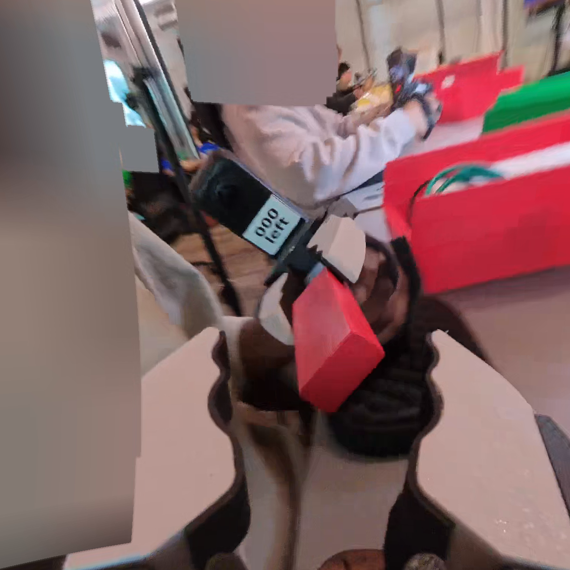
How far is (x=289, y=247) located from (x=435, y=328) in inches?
5.35

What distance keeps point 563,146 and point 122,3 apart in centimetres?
71.6

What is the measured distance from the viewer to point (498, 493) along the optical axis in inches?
2.42

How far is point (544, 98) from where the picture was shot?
65.4 centimetres

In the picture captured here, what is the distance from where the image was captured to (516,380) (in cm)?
25.6

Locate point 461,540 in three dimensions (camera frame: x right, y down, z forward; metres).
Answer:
(0.029, 0.042, 0.055)

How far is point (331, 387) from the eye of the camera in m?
0.126

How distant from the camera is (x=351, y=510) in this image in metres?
0.204

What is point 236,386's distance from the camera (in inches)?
16.39

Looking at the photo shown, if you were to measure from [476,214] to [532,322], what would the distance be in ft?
0.364

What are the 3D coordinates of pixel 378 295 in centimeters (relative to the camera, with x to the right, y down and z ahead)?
(6.4, 0.9, 26.0)

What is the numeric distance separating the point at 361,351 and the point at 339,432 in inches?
5.86

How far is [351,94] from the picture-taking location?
2.830 meters

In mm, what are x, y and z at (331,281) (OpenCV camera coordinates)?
(22, 0, 180)

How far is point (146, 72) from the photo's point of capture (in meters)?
0.821

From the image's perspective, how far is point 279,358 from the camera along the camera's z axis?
15.06 inches
